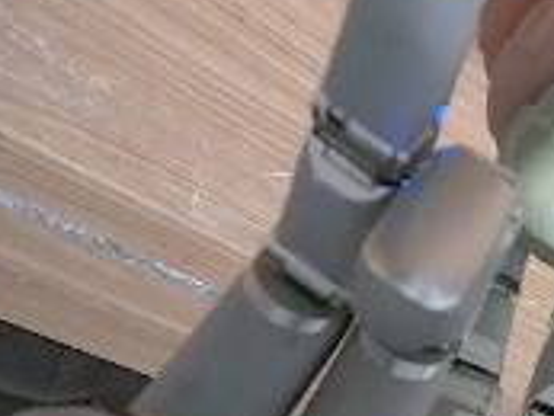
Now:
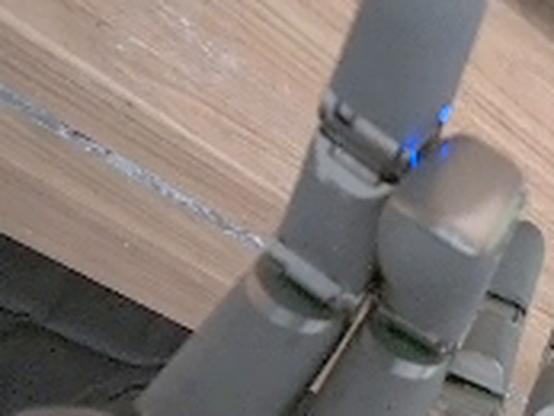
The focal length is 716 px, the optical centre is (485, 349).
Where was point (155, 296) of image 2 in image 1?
[62, 329]
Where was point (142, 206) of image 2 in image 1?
[31, 238]
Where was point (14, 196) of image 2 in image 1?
out of view
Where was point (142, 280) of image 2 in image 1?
[45, 313]
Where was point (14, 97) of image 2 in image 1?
out of view
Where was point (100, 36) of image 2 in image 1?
out of view
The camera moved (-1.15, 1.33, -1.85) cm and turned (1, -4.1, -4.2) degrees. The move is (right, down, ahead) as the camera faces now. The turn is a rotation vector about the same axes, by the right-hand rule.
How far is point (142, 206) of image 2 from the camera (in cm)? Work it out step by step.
Match in image 1: (31, 238)
Lens distortion: small, but non-square pixels can throw off triangulation
Depth by eye ≈ 44.9 cm
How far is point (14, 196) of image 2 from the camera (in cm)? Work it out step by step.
Match in image 1: out of view, so can't triangulate
Depth by eye ≈ 50.0 cm
